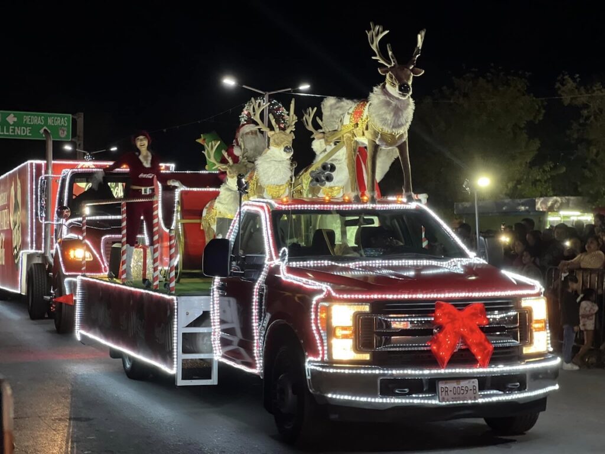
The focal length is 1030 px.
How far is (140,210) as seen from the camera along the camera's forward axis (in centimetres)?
1330

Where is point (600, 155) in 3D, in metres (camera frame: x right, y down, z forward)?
(13.45, -3.21, 46.66)

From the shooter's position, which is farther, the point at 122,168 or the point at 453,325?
the point at 122,168

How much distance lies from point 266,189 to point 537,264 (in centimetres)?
430

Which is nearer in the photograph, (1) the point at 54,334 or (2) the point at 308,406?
(2) the point at 308,406

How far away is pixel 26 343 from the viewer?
15.9 meters

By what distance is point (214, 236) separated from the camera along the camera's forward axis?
42.5ft

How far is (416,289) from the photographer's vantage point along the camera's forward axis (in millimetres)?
7523

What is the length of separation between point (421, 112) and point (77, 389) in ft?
149

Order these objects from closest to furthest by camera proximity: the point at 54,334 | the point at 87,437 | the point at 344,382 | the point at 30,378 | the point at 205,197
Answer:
the point at 344,382
the point at 87,437
the point at 30,378
the point at 205,197
the point at 54,334

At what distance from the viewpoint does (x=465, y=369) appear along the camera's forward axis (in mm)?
7484

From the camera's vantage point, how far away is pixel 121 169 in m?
18.2

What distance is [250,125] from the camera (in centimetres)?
1460

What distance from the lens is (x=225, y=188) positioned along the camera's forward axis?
43.7 ft

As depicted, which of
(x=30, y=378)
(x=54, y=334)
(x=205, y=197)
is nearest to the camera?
(x=30, y=378)

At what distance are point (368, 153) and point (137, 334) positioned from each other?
348cm

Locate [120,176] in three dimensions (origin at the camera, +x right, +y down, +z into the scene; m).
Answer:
(-3.14, -0.87, 17.86)

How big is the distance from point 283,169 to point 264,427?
4.74m

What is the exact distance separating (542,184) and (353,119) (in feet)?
146

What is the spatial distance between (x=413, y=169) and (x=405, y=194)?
4360 cm

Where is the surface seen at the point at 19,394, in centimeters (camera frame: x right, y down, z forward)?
(-299, 177, 1091)

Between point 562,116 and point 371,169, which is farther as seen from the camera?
point 562,116

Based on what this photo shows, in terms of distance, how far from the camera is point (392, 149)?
42.2 ft
